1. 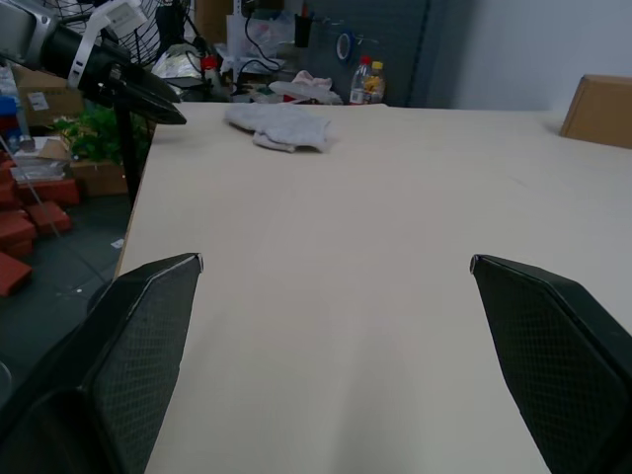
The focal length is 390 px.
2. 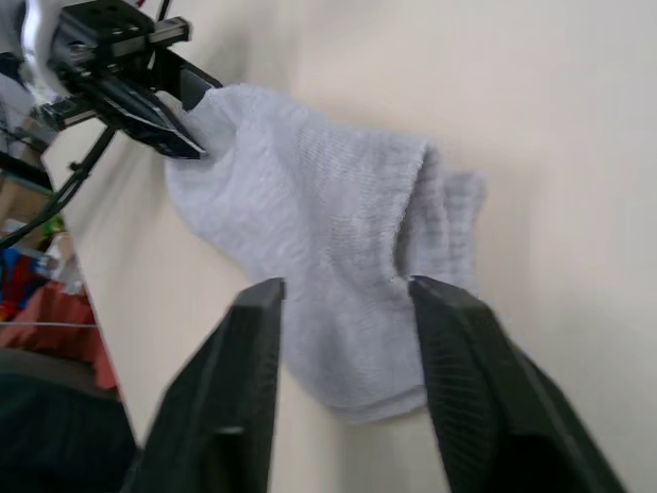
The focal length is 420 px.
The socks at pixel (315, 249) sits 14.8 cm from the camera.
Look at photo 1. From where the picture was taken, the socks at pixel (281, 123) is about 48.9 cm away.
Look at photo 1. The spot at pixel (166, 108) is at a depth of 41.6 cm.
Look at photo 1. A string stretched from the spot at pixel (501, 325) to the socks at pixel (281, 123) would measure 44.0 cm.
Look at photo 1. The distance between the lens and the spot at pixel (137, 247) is 25.8 cm.
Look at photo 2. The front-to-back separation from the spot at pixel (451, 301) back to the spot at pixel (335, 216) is 5.4 cm.
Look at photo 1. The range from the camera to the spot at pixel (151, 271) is 7.9 cm.
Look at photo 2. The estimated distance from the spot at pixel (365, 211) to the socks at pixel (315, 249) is 3.1 cm.
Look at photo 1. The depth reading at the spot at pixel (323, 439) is 14.6 cm.
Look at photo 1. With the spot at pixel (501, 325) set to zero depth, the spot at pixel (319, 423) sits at 6.4 cm.
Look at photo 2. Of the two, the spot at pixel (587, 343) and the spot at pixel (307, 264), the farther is the spot at pixel (307, 264).
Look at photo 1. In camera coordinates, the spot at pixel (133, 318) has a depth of 6.5 cm.
